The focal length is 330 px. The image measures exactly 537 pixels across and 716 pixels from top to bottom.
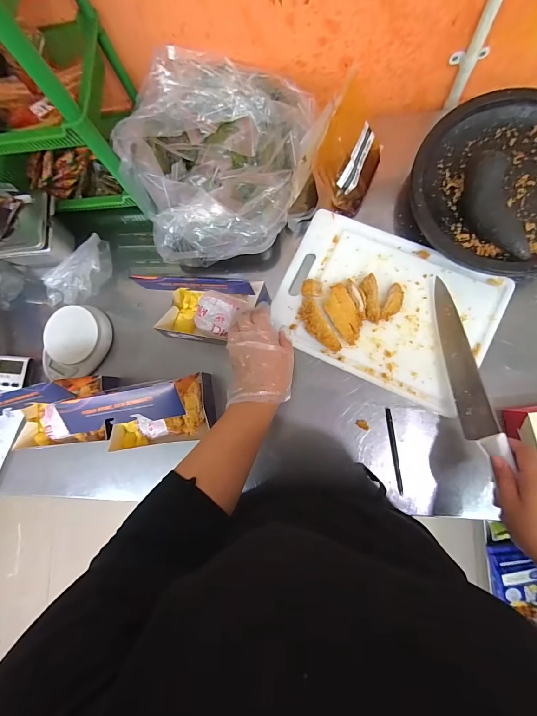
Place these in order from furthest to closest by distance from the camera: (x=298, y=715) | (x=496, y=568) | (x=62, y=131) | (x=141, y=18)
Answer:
(x=496, y=568) → (x=141, y=18) → (x=62, y=131) → (x=298, y=715)

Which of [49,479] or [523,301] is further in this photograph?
[49,479]

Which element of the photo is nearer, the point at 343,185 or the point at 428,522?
the point at 343,185

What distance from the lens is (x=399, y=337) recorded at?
0.532 meters

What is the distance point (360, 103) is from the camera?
48.7cm

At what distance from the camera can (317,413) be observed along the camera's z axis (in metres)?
0.550

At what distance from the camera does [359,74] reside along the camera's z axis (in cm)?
56.9

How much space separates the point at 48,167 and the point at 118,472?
61.8 cm

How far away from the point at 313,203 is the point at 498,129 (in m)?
0.313

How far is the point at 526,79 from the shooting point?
1.907 feet

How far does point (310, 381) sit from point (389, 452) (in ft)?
0.556

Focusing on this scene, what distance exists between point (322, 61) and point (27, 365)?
0.750 m

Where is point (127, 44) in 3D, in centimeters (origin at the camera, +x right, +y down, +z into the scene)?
(-22.2, -49.4, 51.2)

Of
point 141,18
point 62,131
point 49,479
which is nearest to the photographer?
point 62,131

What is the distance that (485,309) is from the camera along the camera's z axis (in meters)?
0.518

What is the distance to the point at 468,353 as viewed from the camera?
1.514 ft

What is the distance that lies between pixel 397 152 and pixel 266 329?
69.6 cm

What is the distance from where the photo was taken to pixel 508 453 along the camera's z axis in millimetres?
409

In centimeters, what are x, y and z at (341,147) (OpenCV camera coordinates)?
(11.1, -32.1, 49.7)

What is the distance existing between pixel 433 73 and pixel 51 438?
91.9 centimetres

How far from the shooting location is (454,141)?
53.5 cm

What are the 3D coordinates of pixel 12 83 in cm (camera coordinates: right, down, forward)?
(-35.0, -37.5, 44.4)
